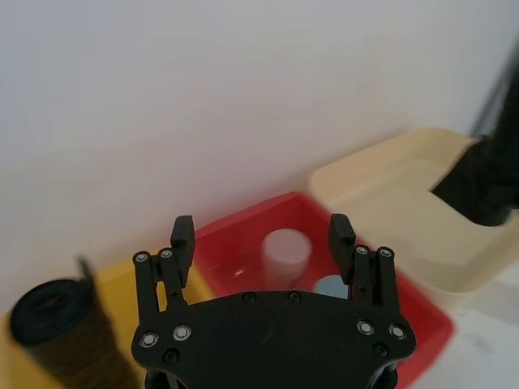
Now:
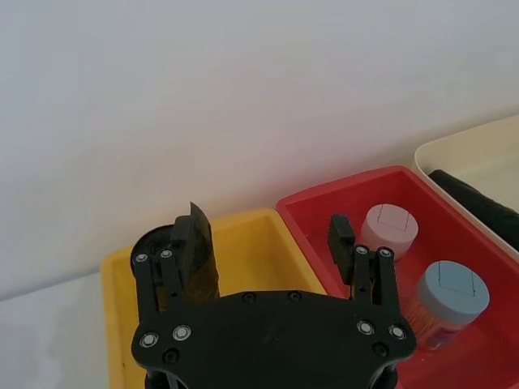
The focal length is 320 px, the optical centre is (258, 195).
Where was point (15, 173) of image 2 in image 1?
out of view
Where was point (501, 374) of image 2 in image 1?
hidden
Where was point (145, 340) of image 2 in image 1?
on the gripper
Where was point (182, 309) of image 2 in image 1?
on the gripper
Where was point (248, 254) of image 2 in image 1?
hidden
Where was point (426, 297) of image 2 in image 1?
hidden
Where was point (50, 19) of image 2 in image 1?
out of view
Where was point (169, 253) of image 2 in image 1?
on the gripper
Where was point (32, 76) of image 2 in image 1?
out of view
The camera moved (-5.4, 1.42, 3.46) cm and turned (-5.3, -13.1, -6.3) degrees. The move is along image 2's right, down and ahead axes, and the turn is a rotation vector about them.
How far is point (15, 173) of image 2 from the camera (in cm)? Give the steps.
In image 1: out of view, so can't triangulate
Depth by eye ≈ 26.2 cm
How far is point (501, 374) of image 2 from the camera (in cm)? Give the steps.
In image 1: hidden, so can't triangulate
Depth by eye ≈ 30.1 cm
